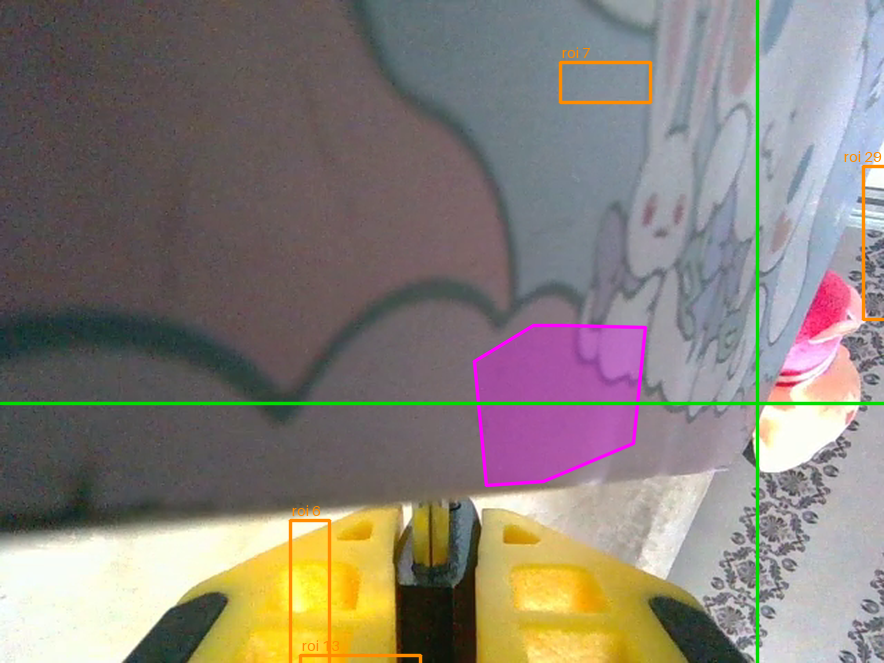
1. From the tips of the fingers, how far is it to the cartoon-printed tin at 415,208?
The distance separating the cartoon-printed tin at 415,208 from the fingertips is 6.5cm.
